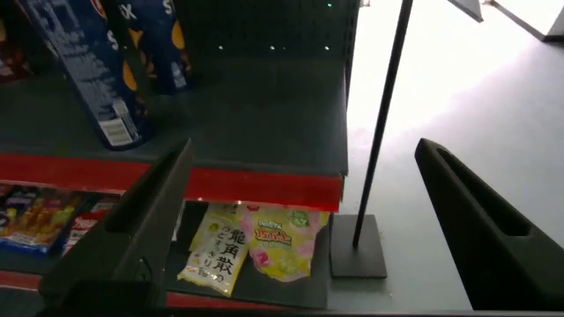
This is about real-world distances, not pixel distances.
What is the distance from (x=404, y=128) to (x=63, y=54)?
1.673 metres

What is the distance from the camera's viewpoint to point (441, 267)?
1108 mm

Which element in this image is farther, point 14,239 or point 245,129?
point 14,239

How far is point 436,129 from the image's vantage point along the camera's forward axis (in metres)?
1.633

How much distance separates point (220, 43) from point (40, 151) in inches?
12.97

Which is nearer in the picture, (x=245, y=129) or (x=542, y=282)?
(x=542, y=282)

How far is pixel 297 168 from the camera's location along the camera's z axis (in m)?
0.303

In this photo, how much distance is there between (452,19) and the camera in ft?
8.300

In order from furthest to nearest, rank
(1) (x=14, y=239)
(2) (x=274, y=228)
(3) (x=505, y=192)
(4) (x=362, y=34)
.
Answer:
(4) (x=362, y=34)
(3) (x=505, y=192)
(1) (x=14, y=239)
(2) (x=274, y=228)

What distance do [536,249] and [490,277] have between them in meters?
0.013

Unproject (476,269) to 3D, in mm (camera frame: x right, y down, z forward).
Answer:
(56, 32, 81)

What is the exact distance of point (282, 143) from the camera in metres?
0.334

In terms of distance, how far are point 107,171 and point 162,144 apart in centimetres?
6.7

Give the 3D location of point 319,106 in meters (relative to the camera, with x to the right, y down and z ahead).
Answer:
(0.055, -0.068, 0.393)

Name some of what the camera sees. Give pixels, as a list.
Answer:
- sign stand pole [379,132]

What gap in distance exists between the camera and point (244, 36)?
0.521 m

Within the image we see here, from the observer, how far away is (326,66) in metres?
0.488

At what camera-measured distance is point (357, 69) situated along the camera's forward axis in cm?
211.2
